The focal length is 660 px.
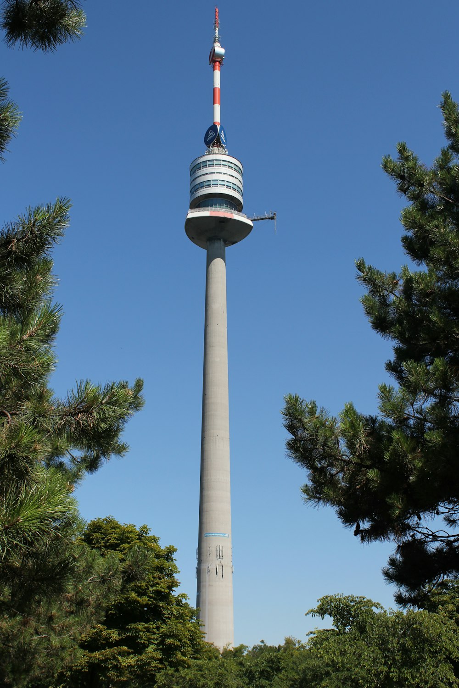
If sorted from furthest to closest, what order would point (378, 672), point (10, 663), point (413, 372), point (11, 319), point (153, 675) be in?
1. point (153, 675)
2. point (378, 672)
3. point (10, 663)
4. point (413, 372)
5. point (11, 319)

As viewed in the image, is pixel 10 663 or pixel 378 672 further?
pixel 378 672

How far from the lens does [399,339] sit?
1402 cm

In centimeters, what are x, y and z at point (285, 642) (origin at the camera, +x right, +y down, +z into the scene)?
(666, 3542, 7769)

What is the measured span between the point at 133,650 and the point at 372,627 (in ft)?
48.4

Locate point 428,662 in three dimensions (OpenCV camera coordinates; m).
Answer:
(5.32, 8.54, 17.58)

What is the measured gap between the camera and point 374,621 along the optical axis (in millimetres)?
21250

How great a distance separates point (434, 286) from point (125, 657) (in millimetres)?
24424

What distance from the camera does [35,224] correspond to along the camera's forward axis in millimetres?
9273

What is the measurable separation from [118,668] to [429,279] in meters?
25.0

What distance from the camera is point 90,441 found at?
9172mm

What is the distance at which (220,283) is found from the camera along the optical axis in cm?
7094

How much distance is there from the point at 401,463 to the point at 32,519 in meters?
7.55

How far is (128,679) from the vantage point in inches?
1191

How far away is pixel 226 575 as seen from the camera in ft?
192

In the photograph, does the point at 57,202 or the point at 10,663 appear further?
the point at 10,663

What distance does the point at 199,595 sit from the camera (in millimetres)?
58594

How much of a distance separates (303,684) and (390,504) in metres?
22.7

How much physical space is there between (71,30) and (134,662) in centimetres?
2782

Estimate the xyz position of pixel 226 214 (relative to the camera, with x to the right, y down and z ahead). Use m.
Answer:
(-0.34, -14.69, 74.56)

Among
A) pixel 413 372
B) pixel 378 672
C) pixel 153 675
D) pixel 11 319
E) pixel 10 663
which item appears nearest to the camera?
pixel 11 319

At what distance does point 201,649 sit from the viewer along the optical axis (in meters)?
36.4
